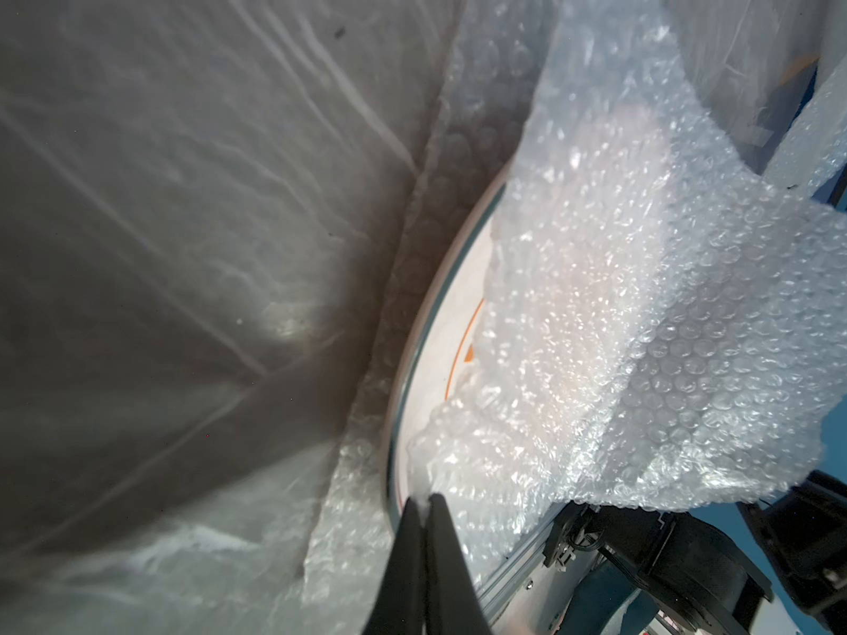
Camera view: the bubble wrap at pixel column 694, row 305 left or right of the gripper? Reply in plain English. That's right.
How far ahead, along the approach direction, is the bubble wrap at pixel column 694, row 305 from the gripper fingers? No need to be exact. Reply in plain English. 10 centimeters or so.
